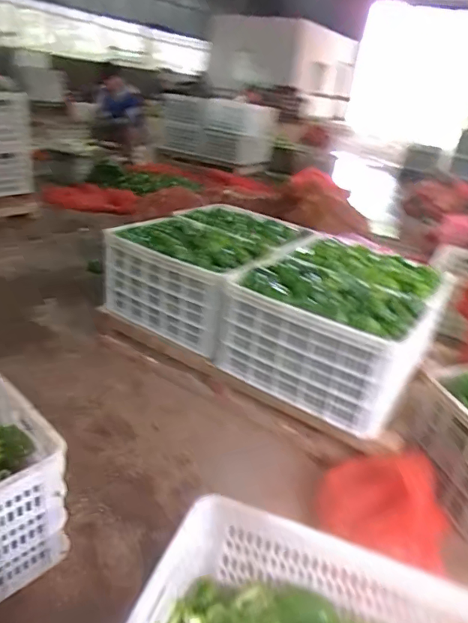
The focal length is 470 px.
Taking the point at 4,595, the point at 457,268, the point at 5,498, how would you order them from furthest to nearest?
the point at 457,268, the point at 4,595, the point at 5,498

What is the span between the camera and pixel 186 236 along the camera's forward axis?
152.8 cm

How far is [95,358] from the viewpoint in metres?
1.60

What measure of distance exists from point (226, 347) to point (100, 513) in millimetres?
543

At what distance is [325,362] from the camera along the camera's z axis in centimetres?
117.7

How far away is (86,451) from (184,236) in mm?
717

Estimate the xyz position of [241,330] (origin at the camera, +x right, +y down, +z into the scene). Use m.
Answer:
(0.020, 0.053, 1.306)

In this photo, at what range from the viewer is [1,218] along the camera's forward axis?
230.6 cm

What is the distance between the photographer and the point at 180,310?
56.32 inches

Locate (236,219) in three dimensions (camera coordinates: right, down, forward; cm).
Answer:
(1.0, -35.7, 182.1)

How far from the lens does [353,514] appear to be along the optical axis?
3.615 ft

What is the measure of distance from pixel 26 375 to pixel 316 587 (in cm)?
105.8

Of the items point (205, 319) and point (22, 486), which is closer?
point (22, 486)

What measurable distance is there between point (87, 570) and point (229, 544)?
1.134ft

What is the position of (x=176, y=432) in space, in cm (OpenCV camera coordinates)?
(-16.5, 34.9, 135.0)

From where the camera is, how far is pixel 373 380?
113.5cm

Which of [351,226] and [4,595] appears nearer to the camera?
[4,595]

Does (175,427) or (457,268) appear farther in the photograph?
(457,268)

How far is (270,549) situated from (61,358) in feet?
3.44

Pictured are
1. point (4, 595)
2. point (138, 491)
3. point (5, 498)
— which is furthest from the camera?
point (138, 491)

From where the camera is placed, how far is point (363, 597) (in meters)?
0.77

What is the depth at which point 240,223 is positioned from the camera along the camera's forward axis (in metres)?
1.79

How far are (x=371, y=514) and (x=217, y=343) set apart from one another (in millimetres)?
610
